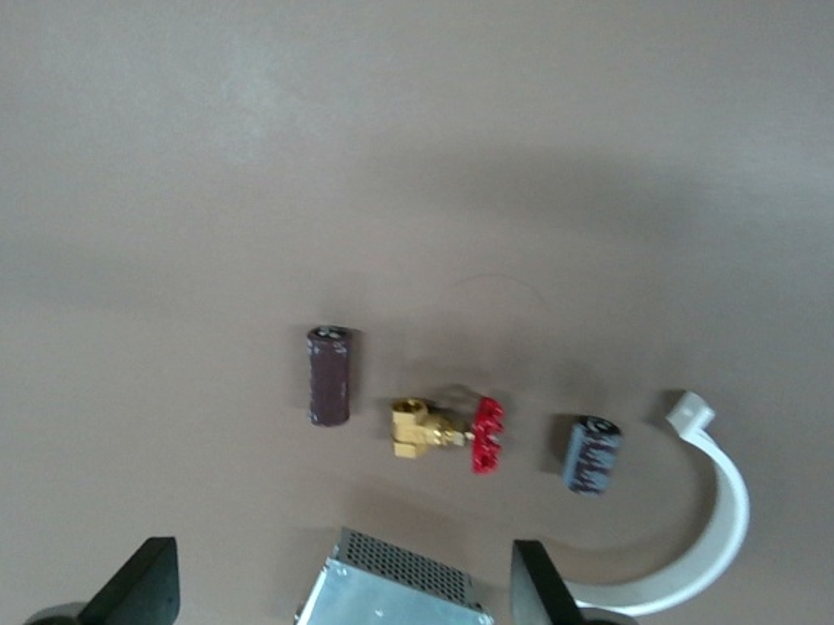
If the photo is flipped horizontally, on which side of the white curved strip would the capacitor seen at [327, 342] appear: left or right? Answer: right
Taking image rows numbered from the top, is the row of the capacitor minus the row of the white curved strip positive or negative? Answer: negative
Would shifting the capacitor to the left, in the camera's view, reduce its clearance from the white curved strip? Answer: no
